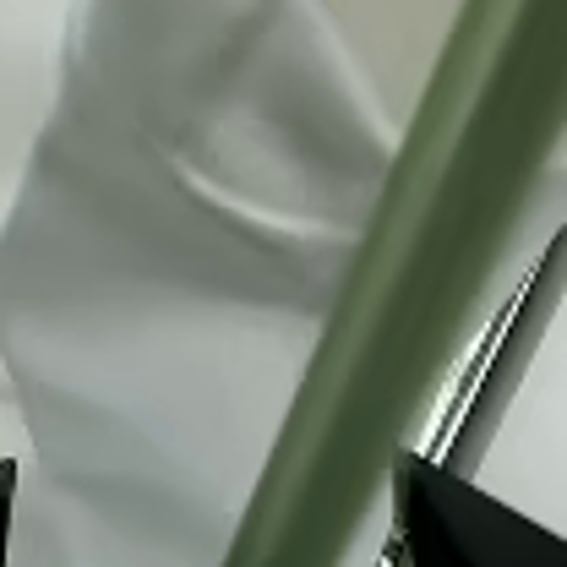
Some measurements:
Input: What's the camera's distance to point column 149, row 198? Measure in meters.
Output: 0.309 meters
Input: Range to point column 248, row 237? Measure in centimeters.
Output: 31.6 centimeters
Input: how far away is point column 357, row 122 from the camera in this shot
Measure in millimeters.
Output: 335 millimeters
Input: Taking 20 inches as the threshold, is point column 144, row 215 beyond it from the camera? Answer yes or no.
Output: no
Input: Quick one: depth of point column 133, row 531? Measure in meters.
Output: 0.300 meters
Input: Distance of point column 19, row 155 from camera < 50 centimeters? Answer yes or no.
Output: yes
